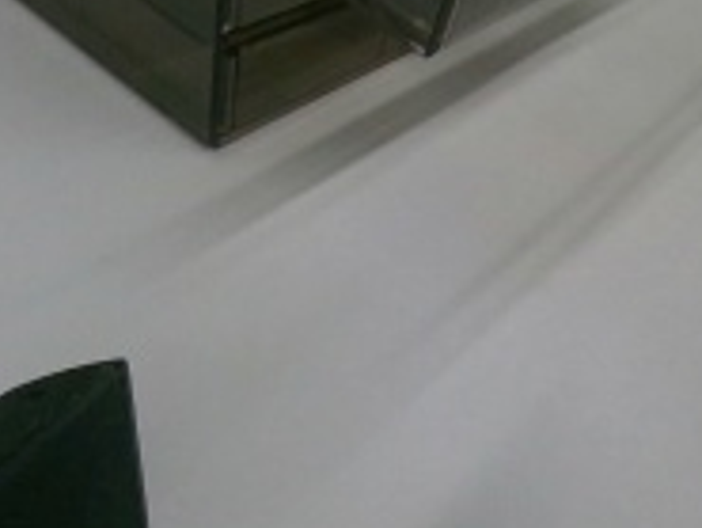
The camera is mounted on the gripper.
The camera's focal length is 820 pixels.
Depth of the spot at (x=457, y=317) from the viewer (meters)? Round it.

0.23 m

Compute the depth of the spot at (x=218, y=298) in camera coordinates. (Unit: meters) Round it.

0.22 m

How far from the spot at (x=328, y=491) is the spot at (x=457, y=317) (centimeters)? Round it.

7 cm

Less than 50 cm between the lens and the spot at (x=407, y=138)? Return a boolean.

True

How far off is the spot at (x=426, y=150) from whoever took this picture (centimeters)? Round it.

28 cm

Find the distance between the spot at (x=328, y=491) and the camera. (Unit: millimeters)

190 mm

